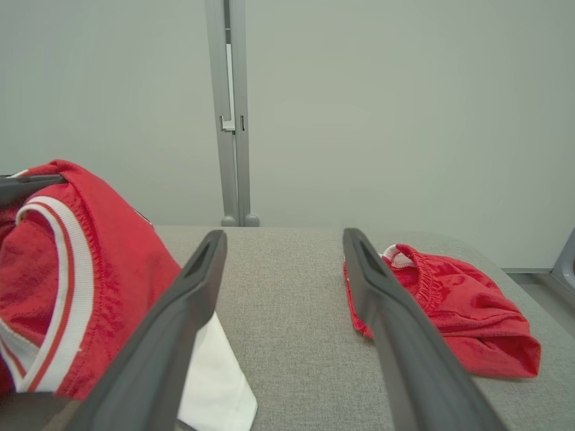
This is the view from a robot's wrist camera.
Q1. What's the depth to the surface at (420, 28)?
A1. 56.9 centimeters

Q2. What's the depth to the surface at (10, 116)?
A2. 59.3 centimeters

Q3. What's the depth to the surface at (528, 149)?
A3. 70.0 centimeters

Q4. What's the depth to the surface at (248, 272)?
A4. 34.9 centimeters

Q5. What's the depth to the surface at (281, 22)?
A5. 56.1 centimeters

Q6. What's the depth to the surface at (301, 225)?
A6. 75.8 centimeters

